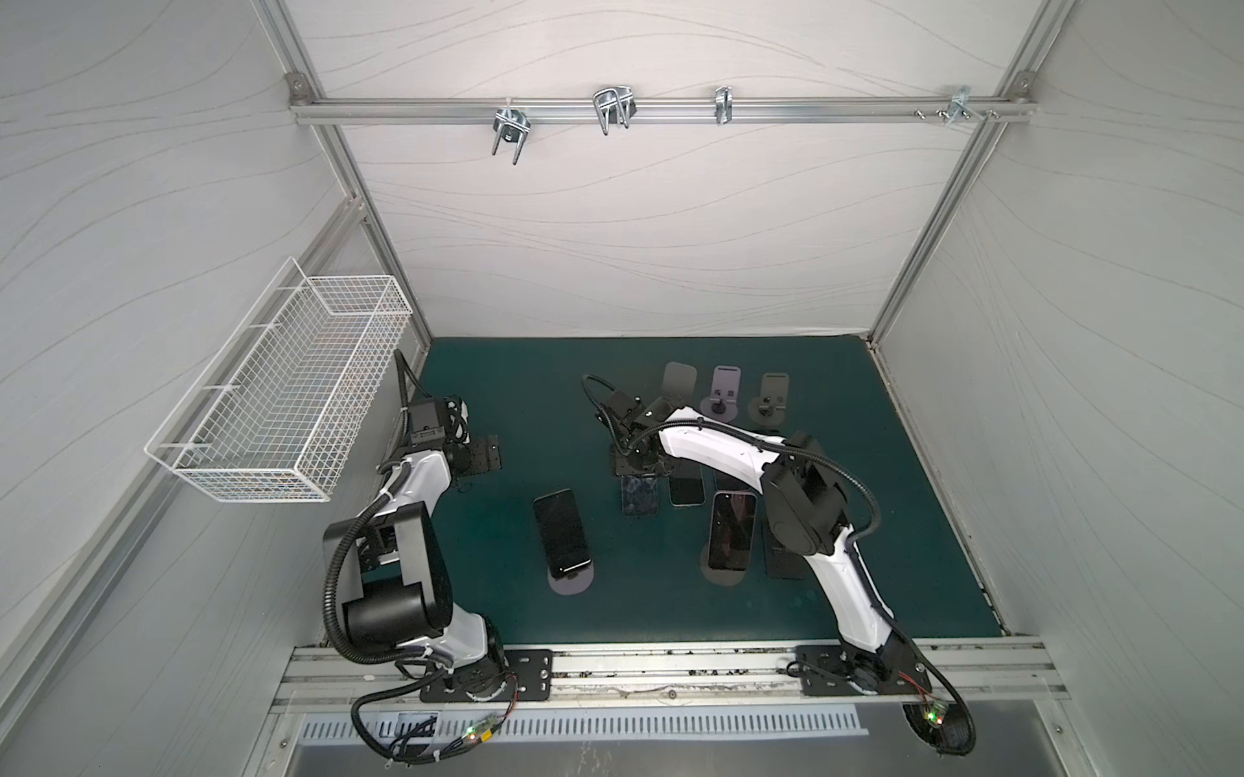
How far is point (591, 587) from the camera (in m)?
0.85
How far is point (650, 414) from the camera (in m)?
0.72
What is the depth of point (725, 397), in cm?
105.4
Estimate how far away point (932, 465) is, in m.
1.06
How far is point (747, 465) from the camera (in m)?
0.59
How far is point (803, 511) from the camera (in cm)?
55.6
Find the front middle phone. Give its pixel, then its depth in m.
(731, 548), 0.796 m
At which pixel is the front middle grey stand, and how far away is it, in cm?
(718, 576), 85.5 cm
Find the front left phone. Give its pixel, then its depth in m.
(566, 545), 0.788 m
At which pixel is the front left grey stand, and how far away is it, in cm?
(582, 580), 84.9 cm
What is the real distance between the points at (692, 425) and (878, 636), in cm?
37.6
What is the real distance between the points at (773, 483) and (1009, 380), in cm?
59.6
